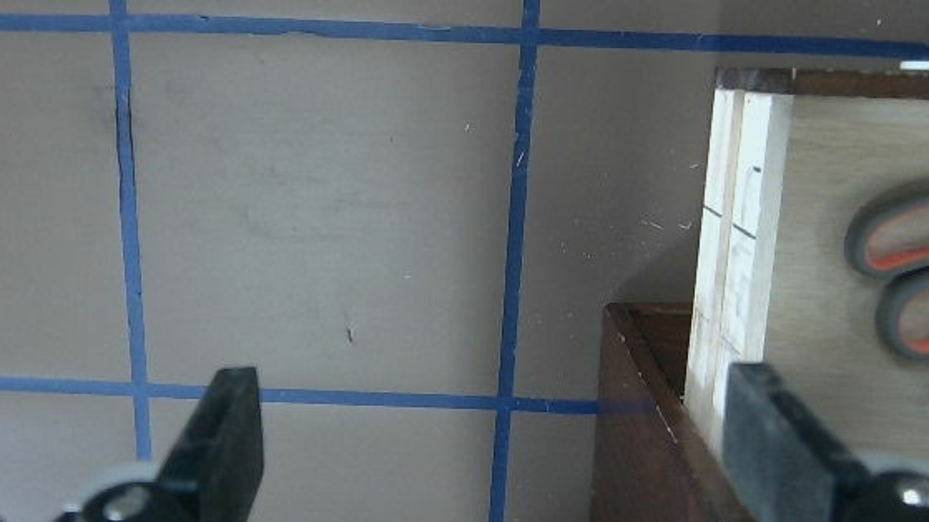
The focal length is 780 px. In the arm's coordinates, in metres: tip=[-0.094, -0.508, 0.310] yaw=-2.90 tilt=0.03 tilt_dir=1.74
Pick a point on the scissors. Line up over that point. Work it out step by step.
Scissors: at (898, 240)
Spot straight below the gripper: (468, 128)
Error right in the image ≈ 0.188 m
Error up in the image ≈ -0.033 m
Image right, in the arm's axes = (cos(yaw), sin(yaw)) = (cos(-2.90), sin(-2.90)) = (-0.971, -0.239)
Image up, in the arm's axes = (-sin(yaw), cos(yaw)) = (0.239, -0.971)
Move = error right * image right + error up * image up = 0.188 * (-0.971, -0.239) + (-0.033) * (0.239, -0.971) = (-0.190, -0.013) m
Target = tip + move = (-0.094, -0.508) + (-0.190, -0.013) = (-0.284, -0.521) m
Length of the move = sqrt((-0.190)^2 + (-0.013)^2) = 0.190 m
Lined up to begin with (within 0.02 m)? 0.190 >= 0.02, so no
